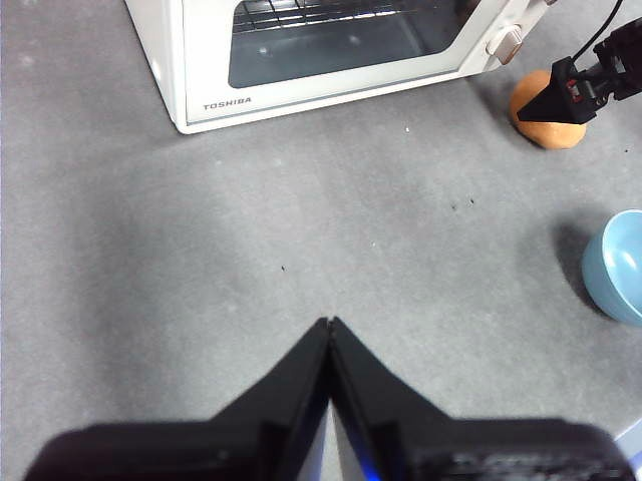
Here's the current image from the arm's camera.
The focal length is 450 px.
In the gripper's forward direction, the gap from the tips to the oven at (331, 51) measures 40.0 centimeters.
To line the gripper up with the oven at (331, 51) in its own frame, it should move 0.2 centimeters right and 8.9 centimeters up.
